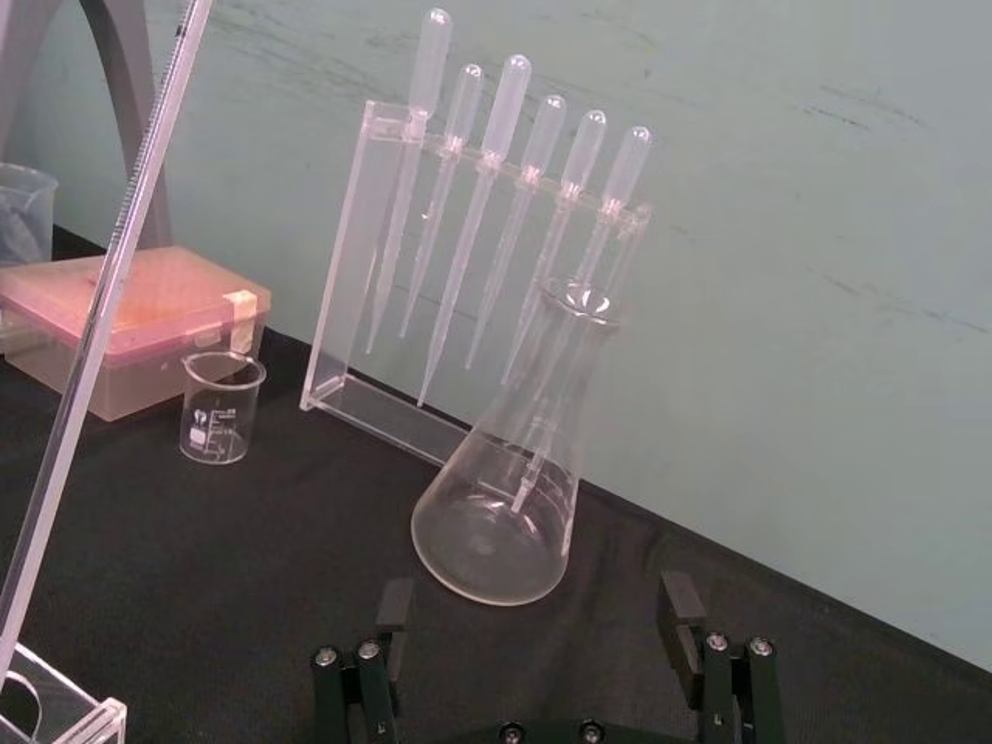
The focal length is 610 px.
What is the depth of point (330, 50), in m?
0.654
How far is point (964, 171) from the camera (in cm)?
50.6
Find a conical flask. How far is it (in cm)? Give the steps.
Pixel: (490, 527)
Opposite edges: (477, 599), (544, 283)
Apparent size = √((544 − 477)² + (599 − 283)²) = 323 px
Actual size ≈ 15.5 cm
Depth = focal length × actual size ÷ apparent size = 610 × 15.5 ÷ 323 = 29.3 cm
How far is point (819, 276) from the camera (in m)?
0.566
